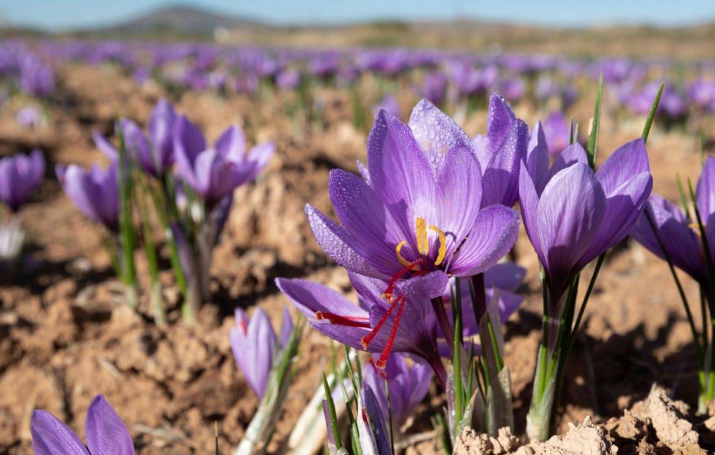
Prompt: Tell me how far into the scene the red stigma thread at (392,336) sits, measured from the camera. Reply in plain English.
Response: Estimated at 9.0 in.

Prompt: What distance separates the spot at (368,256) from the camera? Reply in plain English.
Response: 9.3 in, roughly.

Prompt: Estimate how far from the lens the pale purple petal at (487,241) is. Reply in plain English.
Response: Maybe 8.9 in.

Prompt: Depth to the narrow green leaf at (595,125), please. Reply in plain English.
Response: Roughly 9.7 in.

